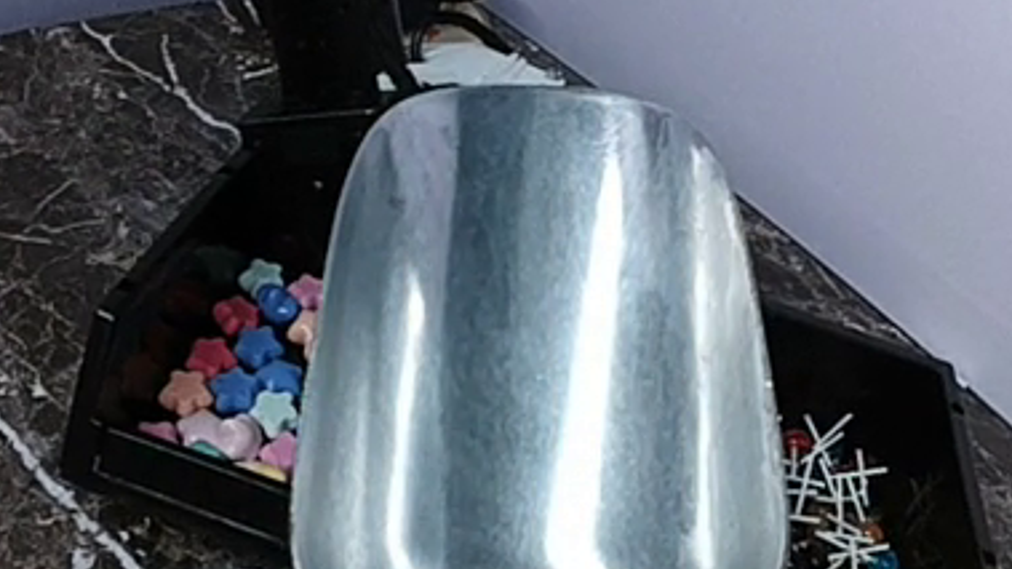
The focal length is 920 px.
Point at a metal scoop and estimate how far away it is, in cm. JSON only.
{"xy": [538, 511], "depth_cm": 12.2}
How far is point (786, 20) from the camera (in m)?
0.616
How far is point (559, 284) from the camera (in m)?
0.137
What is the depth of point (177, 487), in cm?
31.5
